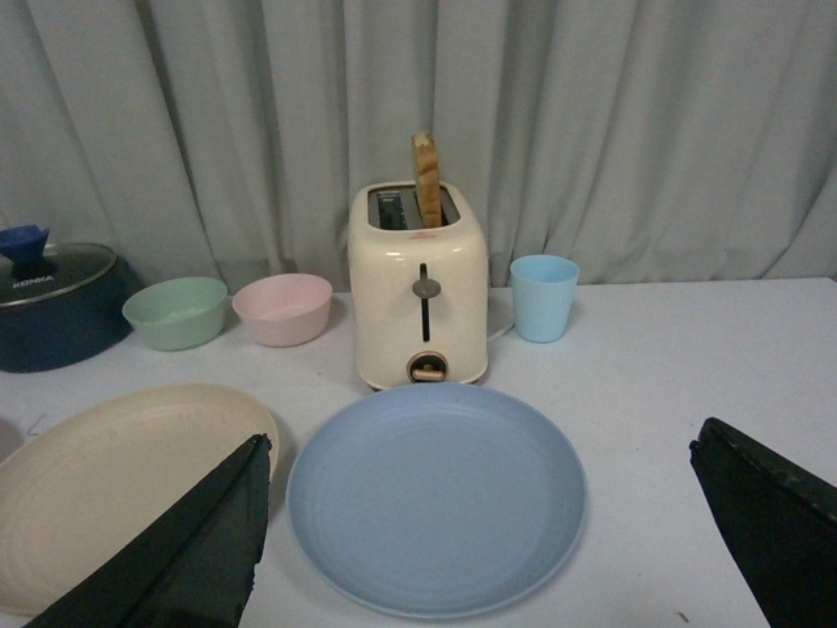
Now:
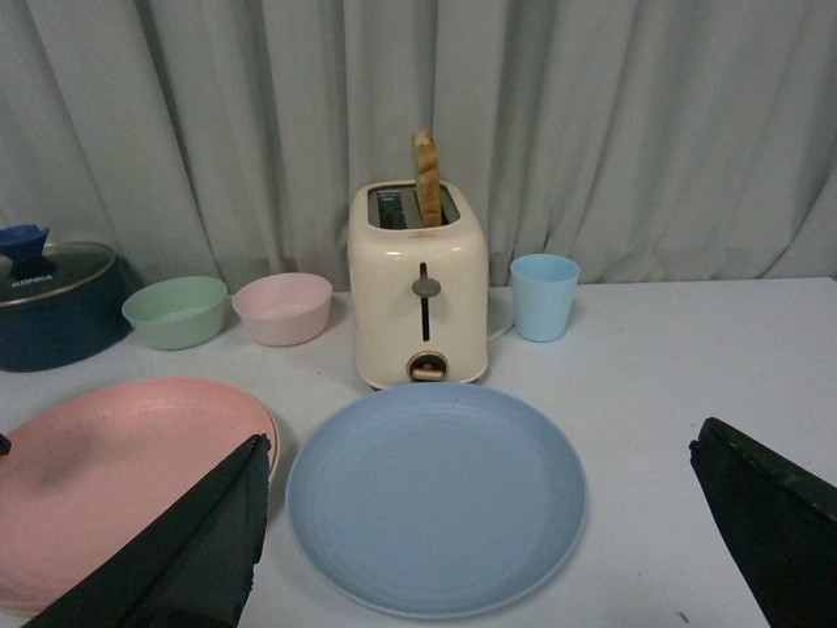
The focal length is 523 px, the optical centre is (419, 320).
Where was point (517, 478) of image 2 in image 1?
[517, 478]
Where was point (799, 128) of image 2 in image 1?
[799, 129]
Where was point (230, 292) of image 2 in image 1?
[231, 293]
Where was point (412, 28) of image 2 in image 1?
[412, 29]
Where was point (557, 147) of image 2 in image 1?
[557, 147]
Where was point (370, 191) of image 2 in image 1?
[370, 192]
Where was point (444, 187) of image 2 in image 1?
[443, 188]
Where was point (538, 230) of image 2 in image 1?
[538, 231]
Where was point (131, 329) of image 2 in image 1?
[131, 329]
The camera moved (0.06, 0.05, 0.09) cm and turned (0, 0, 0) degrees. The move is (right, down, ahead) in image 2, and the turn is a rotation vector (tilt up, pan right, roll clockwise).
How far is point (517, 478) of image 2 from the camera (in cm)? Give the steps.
In image 1: (517, 478)
Lens distortion: small
With the camera's turn undone = (517, 478) rotated by (0, 0, 0) degrees = (517, 478)
Disparity in x = 517 - 517 = 0 px, too small to triangulate
Depth by eye ≈ 42.0 cm
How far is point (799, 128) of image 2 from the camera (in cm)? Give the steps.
In image 1: (799, 129)
Lens distortion: small
With the camera's turn undone = (799, 129) rotated by (0, 0, 0) degrees = (799, 129)
Disparity in y = 129 - 128 = 1 px, too small to triangulate
Depth by eye ≈ 60.1 cm
